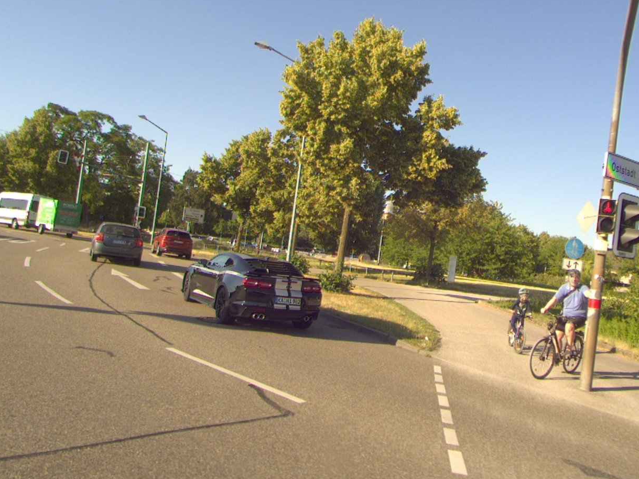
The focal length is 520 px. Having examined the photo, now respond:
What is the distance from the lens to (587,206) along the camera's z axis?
8731 mm

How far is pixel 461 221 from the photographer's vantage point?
31.8m

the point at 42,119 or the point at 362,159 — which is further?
the point at 42,119

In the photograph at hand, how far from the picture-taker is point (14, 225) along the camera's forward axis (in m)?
40.5

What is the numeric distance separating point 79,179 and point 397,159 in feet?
139

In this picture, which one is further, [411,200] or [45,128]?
[45,128]

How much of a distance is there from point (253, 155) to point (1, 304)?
19936 millimetres

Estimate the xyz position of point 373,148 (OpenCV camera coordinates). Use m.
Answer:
(2.12, -3.35, 19.71)

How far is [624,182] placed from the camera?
7863 mm

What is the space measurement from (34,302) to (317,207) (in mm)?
13025

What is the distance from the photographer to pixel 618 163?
25.5ft

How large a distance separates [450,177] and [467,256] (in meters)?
45.0

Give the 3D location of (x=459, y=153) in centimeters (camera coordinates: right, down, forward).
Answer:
(530, -310, 1902)

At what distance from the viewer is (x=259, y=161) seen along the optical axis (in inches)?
1158

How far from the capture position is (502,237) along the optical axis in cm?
5943

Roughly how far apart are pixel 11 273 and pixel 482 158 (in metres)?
14.8

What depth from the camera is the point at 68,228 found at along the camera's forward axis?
36923 mm

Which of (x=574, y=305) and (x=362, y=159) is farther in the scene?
(x=362, y=159)

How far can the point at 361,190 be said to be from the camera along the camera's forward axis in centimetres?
1688

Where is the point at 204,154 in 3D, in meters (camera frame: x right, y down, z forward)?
(-7.91, -5.70, 37.62)

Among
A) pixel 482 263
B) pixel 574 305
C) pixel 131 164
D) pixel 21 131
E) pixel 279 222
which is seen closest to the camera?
pixel 574 305

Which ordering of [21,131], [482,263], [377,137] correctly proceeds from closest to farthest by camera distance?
1. [377,137]
2. [21,131]
3. [482,263]

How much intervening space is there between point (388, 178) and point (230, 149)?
21249 mm
